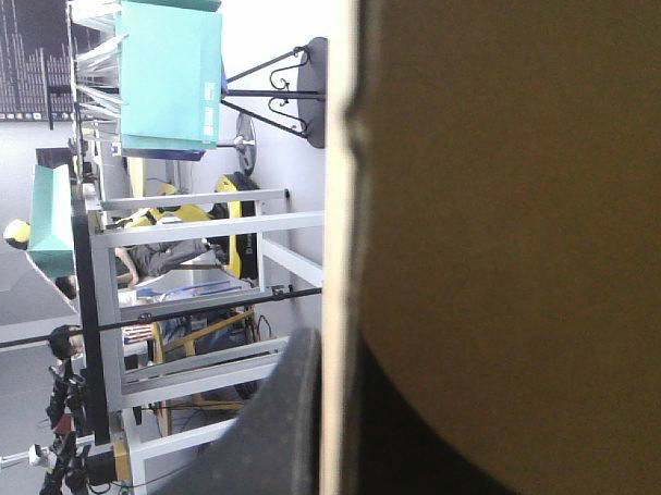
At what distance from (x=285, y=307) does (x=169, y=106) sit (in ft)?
4.893

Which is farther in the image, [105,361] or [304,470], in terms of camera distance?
[105,361]

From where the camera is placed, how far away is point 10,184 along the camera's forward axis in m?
4.654

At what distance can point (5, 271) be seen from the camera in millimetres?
4653

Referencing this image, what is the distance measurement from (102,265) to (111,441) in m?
0.577

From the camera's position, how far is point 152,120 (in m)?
1.787

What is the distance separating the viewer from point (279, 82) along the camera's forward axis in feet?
8.441

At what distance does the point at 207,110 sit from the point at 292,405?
73.58 inches

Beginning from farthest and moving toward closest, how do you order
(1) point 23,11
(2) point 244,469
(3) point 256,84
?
(1) point 23,11
(3) point 256,84
(2) point 244,469

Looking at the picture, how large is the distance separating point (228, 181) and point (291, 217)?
4.976 feet

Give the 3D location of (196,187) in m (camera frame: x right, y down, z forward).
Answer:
(-1.129, -0.507, 4.521)

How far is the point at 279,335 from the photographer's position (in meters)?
3.167

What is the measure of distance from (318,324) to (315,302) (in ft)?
0.341

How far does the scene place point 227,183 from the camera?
3.343 metres

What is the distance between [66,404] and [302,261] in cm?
106.1

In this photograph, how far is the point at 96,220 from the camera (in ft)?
5.574

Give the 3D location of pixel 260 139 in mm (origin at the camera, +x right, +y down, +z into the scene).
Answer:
(-407, -631, 3117)

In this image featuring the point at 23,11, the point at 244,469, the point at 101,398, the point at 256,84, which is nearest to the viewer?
the point at 244,469

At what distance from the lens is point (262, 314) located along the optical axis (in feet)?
11.263

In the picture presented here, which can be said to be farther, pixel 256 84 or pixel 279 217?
pixel 256 84

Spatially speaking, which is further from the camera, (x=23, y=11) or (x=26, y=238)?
(x=23, y=11)

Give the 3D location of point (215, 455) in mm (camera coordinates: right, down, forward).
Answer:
(-15, 27, 72)

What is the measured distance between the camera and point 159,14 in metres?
1.756
